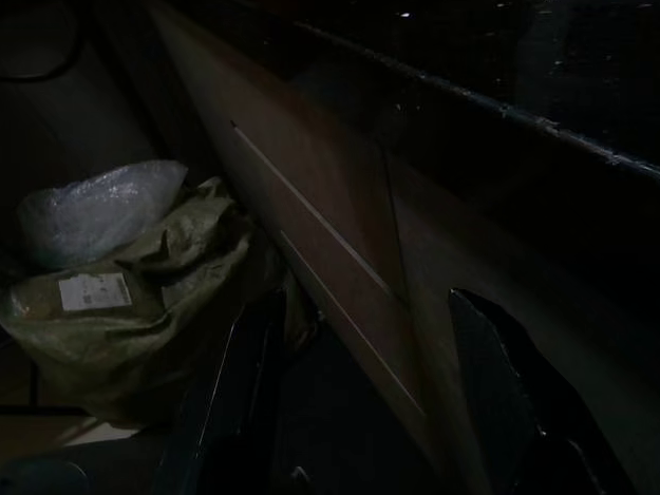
How much distance separates the camera from the crumpled green plastic sack at pixel column 131, row 299? Report lengths in mm. ~776 mm
I need to know if the surface at column 105, row 349 is closer than 1200 mm to the camera. yes
Give me the range from the camera to the surface at column 236, row 433. Report lengths in mm. ~67 mm
Let me know the depth of the surface at column 68, row 419. Report lengths in mm. ~1017 mm
I want to know how far the surface at column 417, row 301 is from the crumpled green plastic sack at pixel column 131, row 299. Report lengths in mm. ~611 mm
The surface at column 497, row 407 — depth? Report lengths in mm. ~82 mm
Can you tell me which is farther away, the surface at column 112, row 273 or the surface at column 417, row 301? the surface at column 112, row 273
